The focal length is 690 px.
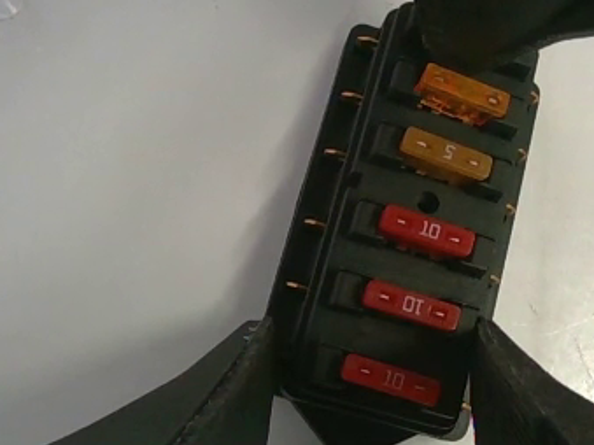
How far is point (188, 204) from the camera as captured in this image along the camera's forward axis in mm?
167

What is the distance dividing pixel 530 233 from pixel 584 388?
0.042m

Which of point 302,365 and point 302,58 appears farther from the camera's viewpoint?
point 302,58

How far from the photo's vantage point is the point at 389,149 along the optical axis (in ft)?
0.480

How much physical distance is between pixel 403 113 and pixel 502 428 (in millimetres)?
73

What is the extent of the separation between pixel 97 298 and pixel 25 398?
0.085 feet

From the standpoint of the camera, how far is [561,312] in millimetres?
169

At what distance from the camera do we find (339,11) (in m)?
0.180

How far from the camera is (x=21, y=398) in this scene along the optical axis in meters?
0.155

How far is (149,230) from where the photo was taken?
16.5cm

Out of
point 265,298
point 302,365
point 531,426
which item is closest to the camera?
point 531,426

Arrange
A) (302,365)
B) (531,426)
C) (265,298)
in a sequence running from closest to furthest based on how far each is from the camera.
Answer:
(531,426) → (302,365) → (265,298)

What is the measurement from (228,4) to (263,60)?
0.017 meters

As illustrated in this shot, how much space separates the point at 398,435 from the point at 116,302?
7.1cm

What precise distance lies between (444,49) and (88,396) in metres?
0.107

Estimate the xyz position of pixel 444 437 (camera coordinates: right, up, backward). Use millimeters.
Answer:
(31, -45, -141)

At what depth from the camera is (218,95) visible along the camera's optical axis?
173mm

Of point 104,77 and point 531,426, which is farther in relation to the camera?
point 104,77

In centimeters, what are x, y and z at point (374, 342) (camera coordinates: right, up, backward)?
(1.6, -2.5, -14.0)

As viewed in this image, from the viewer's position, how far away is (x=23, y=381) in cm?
15.5

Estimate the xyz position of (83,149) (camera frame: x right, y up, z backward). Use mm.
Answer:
(-49, 17, -167)

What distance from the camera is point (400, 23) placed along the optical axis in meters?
0.155
